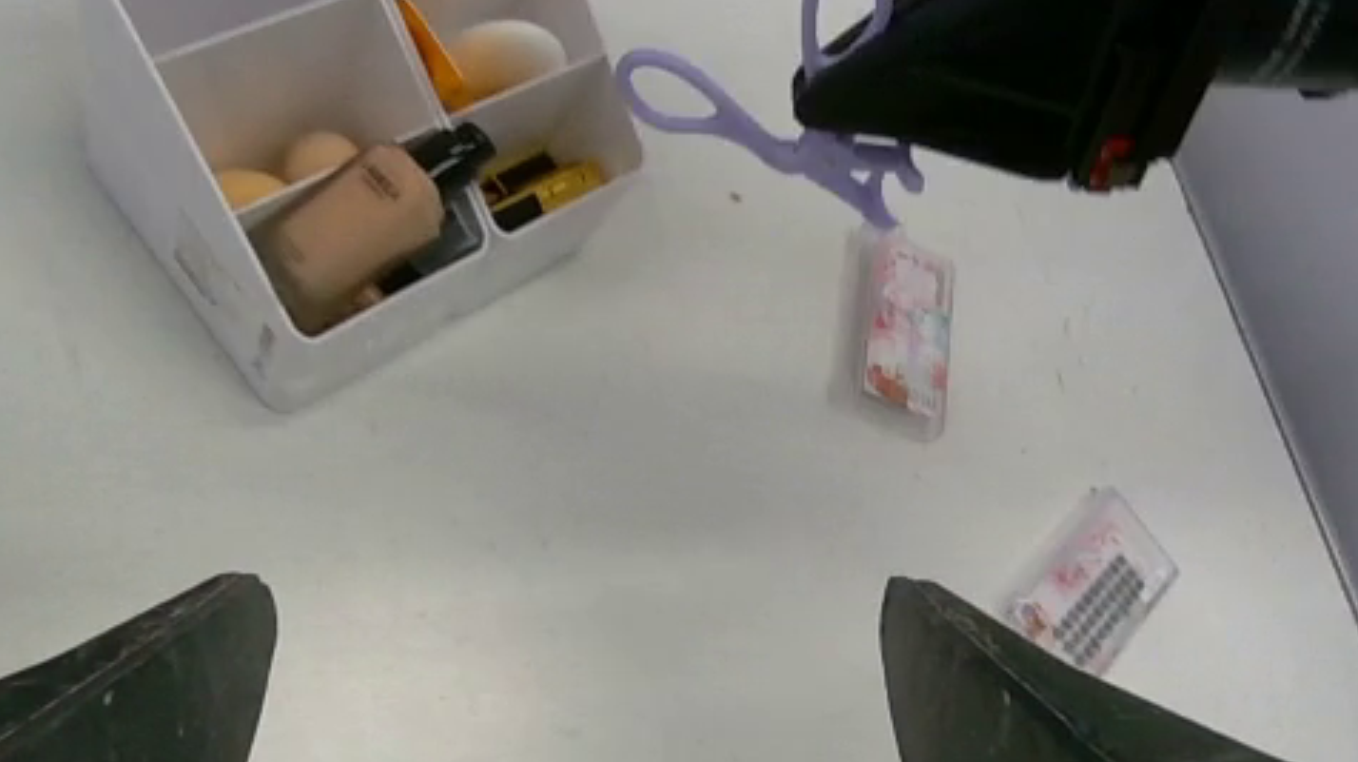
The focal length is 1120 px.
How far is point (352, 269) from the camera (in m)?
0.408
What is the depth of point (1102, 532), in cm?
63.6
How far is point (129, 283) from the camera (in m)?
0.458
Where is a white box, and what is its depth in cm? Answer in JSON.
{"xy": [212, 81], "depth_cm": 40.0}
